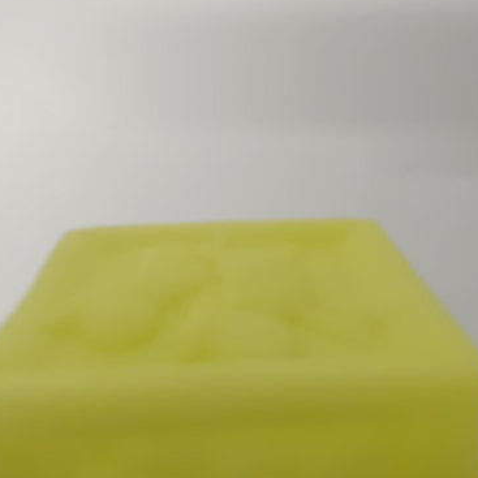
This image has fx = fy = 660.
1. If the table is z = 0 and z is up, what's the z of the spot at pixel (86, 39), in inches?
0.0 inches.
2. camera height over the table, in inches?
11.3 inches.
